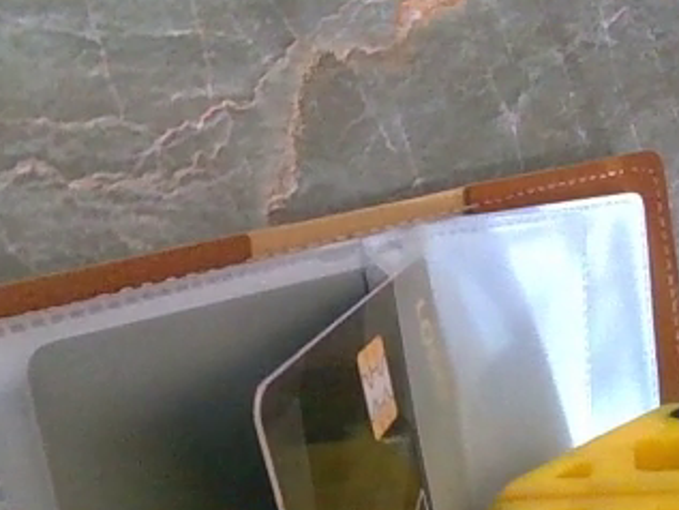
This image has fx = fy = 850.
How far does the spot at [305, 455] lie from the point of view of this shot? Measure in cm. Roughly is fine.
8 centimetres

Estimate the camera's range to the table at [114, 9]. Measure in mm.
107 millimetres

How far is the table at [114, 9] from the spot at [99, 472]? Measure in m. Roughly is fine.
0.06 metres

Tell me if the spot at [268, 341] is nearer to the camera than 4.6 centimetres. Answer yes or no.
No

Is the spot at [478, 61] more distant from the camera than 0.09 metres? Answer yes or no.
Yes

